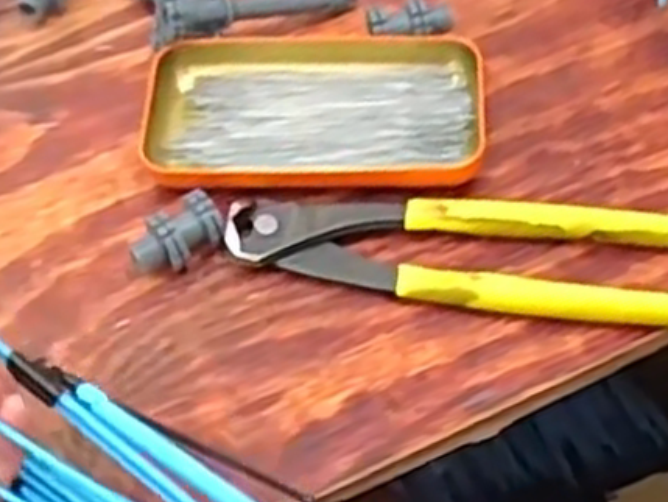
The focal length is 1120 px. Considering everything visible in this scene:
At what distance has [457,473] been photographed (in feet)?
3.265

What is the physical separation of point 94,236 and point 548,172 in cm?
19.7

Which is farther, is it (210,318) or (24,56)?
(24,56)

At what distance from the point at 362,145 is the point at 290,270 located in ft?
0.230

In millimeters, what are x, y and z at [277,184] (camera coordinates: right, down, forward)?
(-24, -28, 481)

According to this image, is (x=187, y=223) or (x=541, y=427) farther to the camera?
(x=541, y=427)

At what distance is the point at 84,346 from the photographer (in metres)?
0.446

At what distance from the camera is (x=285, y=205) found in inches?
18.28

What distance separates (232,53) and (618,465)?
649 mm

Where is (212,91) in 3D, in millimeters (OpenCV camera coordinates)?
(-55, -72, 511)

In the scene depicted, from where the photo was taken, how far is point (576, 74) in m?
0.519

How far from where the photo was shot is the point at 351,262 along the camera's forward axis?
1.499 ft

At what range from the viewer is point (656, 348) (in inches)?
17.31

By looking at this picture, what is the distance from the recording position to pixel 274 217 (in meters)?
0.459

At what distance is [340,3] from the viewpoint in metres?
0.542

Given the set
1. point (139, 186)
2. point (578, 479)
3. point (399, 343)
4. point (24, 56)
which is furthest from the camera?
point (578, 479)

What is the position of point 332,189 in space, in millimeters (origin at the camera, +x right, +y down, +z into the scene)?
(-1, -26, 480)

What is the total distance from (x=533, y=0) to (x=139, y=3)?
192 mm

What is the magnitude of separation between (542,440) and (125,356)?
65.4 cm

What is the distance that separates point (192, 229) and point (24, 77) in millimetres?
144

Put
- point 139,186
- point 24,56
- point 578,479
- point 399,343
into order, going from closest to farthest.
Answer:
point 399,343, point 139,186, point 24,56, point 578,479

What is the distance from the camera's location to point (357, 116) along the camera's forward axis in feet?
1.642
